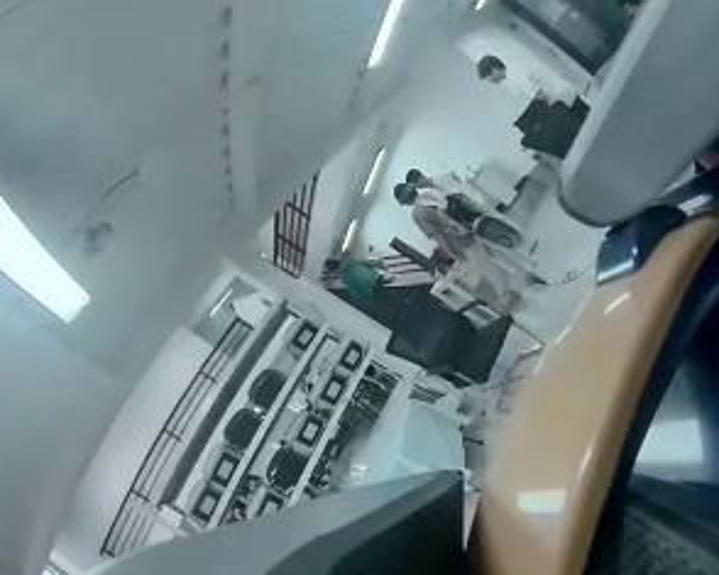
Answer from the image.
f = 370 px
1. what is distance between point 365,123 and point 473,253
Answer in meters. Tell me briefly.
Point 365,123 and point 473,253 are 2.45 metres apart.
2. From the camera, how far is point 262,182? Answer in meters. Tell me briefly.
The camera's distance to point 262,182 comes out to 3.98 metres.
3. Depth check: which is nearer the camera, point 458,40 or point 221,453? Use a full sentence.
Point 458,40 and point 221,453 differ in depth, and the closer of them is point 221,453.
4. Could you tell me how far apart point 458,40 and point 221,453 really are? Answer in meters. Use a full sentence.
Taking depth into account, point 458,40 and point 221,453 are 5.18 metres apart.
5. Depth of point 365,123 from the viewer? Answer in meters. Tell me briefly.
The scene depth at point 365,123 is 4.65 metres.
